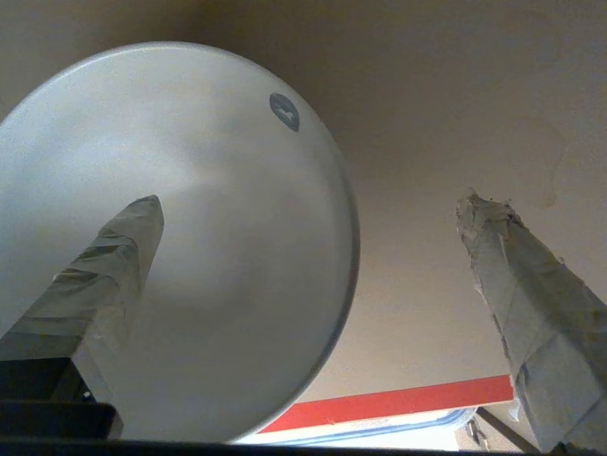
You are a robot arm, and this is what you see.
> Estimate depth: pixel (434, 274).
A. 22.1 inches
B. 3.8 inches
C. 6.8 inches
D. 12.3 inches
C. 6.8 inches
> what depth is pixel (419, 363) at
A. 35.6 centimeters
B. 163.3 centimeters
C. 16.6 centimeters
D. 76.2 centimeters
C. 16.6 centimeters
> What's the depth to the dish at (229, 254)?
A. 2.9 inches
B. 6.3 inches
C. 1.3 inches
B. 6.3 inches
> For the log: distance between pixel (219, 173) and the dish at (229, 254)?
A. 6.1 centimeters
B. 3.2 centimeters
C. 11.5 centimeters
B. 3.2 centimeters
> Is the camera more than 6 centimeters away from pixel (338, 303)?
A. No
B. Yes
B. Yes
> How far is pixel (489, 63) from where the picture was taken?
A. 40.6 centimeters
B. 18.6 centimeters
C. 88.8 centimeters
B. 18.6 centimeters
